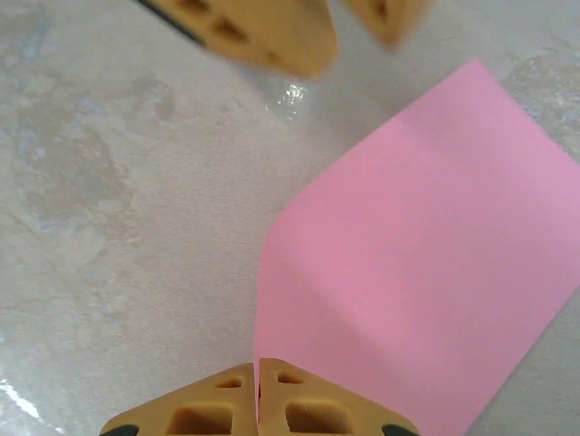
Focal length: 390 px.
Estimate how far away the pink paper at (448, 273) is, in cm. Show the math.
True span ≈ 10.7 cm
Endpoints: (321, 175), (534, 340)
Apparent span = √((534 − 321)² + (340 − 175)²) = 269 px
Depth = focal length × true span / apparent span = 390 × 10.7 / 269 = 15.5 cm
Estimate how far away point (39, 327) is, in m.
0.15
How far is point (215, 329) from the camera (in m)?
0.15
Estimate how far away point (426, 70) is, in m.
0.20
